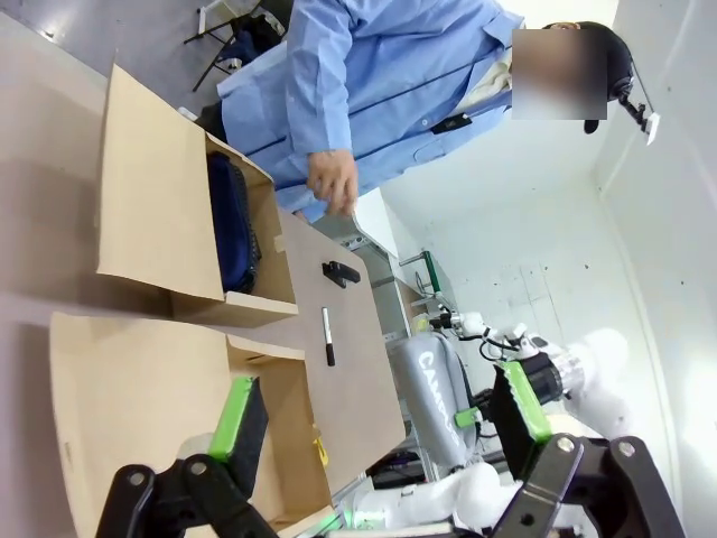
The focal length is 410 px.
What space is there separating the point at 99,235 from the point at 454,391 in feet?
1.68

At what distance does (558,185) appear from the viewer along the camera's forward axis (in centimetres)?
332.2

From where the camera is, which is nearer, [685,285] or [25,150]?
[25,150]

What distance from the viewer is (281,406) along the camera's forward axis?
1.902ft

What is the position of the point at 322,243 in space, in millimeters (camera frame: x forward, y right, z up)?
(1040, -93, 80)

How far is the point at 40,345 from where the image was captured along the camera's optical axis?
0.929 ft

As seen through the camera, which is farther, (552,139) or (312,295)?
(552,139)

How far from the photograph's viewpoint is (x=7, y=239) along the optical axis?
27.1 cm

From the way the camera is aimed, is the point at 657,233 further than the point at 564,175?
No

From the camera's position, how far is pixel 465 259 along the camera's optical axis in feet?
11.56

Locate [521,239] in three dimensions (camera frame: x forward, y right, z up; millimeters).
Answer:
(3380, 1438, 313)

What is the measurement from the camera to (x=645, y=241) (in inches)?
103.05

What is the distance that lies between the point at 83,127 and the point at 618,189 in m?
3.55

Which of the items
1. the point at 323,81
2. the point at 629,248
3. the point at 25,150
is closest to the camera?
the point at 25,150

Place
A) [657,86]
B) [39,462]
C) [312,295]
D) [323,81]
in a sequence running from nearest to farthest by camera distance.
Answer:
[39,462] < [323,81] < [312,295] < [657,86]

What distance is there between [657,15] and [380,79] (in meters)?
2.25

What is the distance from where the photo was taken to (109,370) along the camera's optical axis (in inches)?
11.36

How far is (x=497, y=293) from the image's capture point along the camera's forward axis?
3331 mm

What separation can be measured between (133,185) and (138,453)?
241mm

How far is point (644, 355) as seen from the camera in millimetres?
2725

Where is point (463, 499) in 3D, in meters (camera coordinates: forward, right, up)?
(0.870, 0.257, -0.550)

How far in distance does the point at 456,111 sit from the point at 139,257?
0.64m

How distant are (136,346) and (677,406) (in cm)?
359.2
